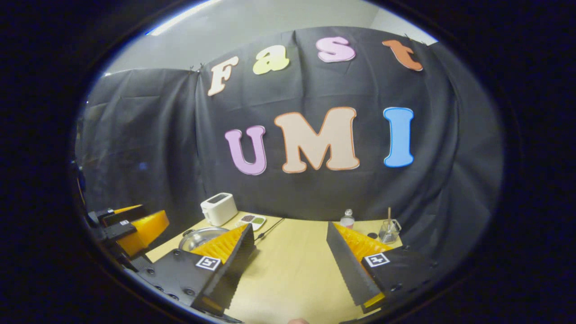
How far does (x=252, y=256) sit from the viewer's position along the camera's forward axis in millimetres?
518

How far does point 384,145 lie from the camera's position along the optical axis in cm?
57.9

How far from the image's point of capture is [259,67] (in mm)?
665

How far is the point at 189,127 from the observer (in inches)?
36.40

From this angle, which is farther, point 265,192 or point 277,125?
point 265,192

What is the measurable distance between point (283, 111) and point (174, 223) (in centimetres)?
118.3

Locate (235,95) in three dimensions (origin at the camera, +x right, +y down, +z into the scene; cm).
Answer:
(-33.4, -50.0, 76.4)

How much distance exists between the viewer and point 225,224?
0.773 metres

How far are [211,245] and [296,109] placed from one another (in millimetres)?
697

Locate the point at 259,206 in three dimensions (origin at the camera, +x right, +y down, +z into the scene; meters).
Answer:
(-0.185, 0.299, 0.890)

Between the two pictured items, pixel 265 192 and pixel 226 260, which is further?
pixel 265 192

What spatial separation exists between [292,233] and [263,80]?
96.1cm

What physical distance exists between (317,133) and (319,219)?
1.776ft

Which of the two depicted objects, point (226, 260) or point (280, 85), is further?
point (280, 85)

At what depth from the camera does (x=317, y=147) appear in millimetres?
673

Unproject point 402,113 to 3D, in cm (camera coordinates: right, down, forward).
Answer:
(55.1, -28.6, 49.8)

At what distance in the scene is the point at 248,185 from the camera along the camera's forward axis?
87.6cm

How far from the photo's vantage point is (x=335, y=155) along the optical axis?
0.659 metres

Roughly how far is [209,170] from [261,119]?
1.978 ft

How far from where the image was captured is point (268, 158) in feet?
2.556

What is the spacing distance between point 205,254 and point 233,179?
34.69 inches
